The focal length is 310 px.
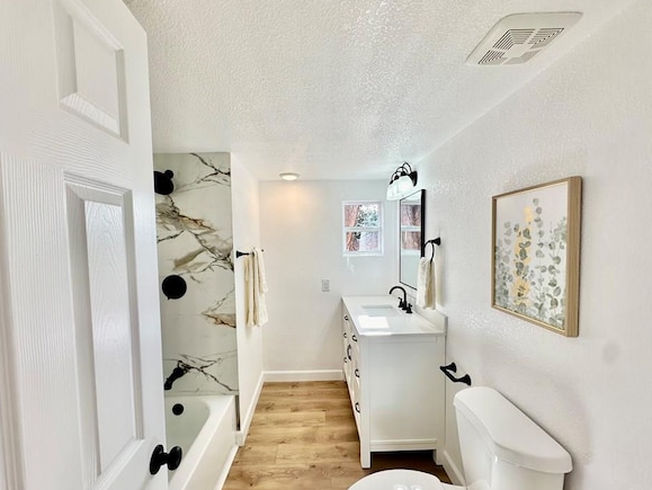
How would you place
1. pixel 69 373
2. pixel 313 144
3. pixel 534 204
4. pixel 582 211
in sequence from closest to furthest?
pixel 69 373 < pixel 582 211 < pixel 534 204 < pixel 313 144

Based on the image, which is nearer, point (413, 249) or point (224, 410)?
point (224, 410)

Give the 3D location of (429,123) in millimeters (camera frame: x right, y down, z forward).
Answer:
(555, -648, 1695)

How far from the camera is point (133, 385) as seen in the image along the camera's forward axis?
0.72 meters

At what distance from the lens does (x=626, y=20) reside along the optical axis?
85 cm

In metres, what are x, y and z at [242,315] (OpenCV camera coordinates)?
(-0.65, 0.56, 2.40)

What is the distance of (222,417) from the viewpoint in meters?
2.02

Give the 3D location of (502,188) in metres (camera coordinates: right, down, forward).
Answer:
(0.79, -0.25, 1.41)

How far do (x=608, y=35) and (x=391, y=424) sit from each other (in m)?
2.16

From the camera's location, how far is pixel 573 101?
3.37 ft

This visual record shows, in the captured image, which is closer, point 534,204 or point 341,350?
point 534,204

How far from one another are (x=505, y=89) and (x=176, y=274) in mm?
2210

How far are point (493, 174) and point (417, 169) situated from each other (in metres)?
1.14

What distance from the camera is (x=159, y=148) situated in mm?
2053

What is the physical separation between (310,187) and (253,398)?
2125 millimetres

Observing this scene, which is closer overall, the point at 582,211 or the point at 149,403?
the point at 149,403

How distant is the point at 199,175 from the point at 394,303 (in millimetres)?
2064

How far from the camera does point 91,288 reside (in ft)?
1.96

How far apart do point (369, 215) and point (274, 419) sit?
217 centimetres

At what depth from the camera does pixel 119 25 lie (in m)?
0.71

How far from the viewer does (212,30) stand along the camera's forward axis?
93 cm

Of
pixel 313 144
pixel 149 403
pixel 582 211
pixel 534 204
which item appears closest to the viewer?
pixel 149 403

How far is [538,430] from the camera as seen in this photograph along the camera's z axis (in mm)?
1115
